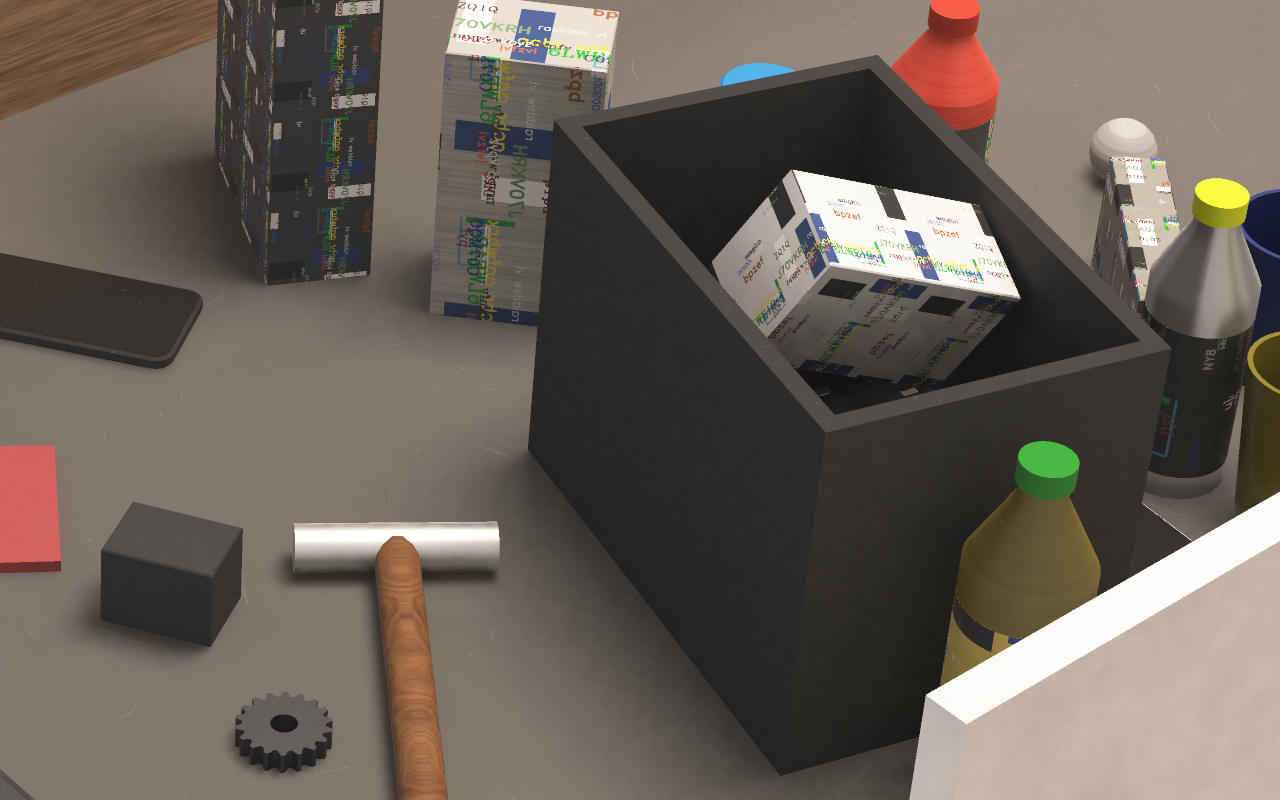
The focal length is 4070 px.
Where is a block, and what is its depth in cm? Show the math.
Pixel: (171, 574)
Edge pixels: (101, 557), (240, 591)
Apparent span = √((240 − 101)² + (591 − 557)²) = 143 px
Physical span ≈ 7.9 cm
Distance from the camera = focal length × physical span / apparent span = 4070 × 7.9 / 143 = 224.8 cm
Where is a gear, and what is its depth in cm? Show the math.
Pixel: (278, 719)
Edge pixels: (235, 732), (331, 732)
Apparent span = 331 − 235 = 96 px
Physical span ≈ 4.9 cm
Distance from the camera = focal length × physical span / apparent span = 4070 × 4.9 / 96 = 207.7 cm
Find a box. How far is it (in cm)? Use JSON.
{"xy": [508, 146], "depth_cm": 232.8}
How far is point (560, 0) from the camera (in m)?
2.709
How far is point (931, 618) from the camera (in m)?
2.076
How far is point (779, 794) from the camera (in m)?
2.080
